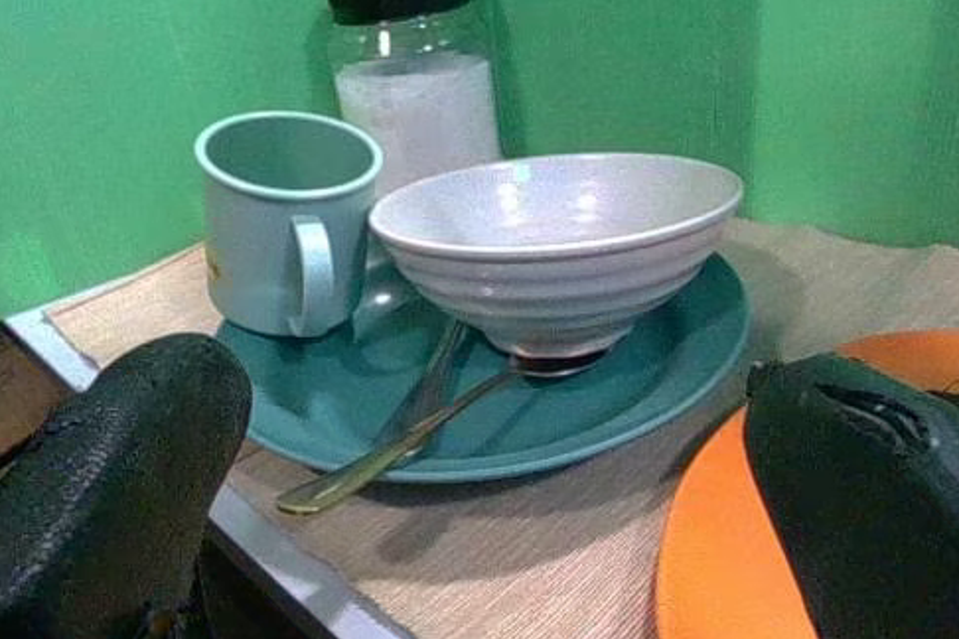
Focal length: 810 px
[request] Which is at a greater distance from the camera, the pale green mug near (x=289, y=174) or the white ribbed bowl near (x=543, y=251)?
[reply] The pale green mug
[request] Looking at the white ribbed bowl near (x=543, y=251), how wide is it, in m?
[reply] 0.113 metres
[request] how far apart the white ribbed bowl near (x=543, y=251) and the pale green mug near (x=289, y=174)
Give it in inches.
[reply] 4.9 inches
